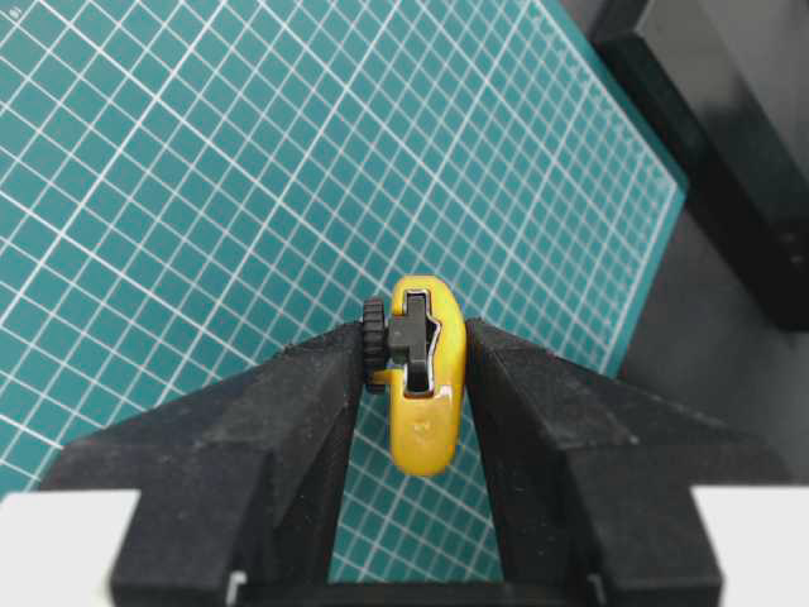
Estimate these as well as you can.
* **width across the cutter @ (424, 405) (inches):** 0.6
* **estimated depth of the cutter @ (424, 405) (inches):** 5.4
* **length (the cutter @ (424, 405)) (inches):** 1.4
